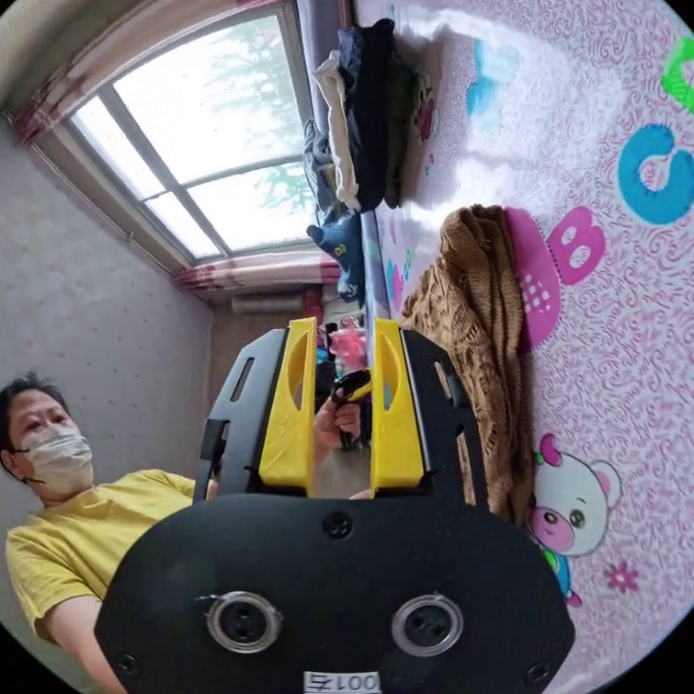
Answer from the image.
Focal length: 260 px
<question>What's the camera's distance to the spot at pixel x=187, y=238?</question>
<answer>approx. 259 cm</answer>
<question>Estimate the distance from the camera to the spot at pixel x=183, y=221.</question>
<answer>approx. 232 cm</answer>
<question>Along the viewing direction, how far away is the spot at pixel x=225, y=332?</question>
<answer>approx. 379 cm</answer>
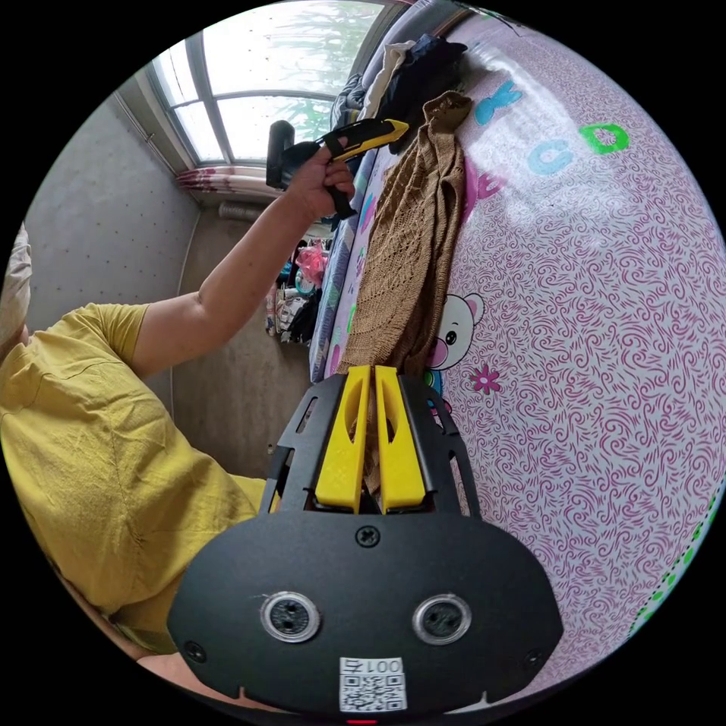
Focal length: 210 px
<question>What's the camera's distance to the spot at pixel x=548, y=330?</question>
<answer>approx. 15 cm</answer>
<question>Estimate the distance from the camera to the spot at pixel x=534, y=278.</question>
<answer>approx. 17 cm</answer>
<question>Along the viewing direction, how far away is the spot at pixel x=490, y=339?</question>
<answer>approx. 22 cm</answer>
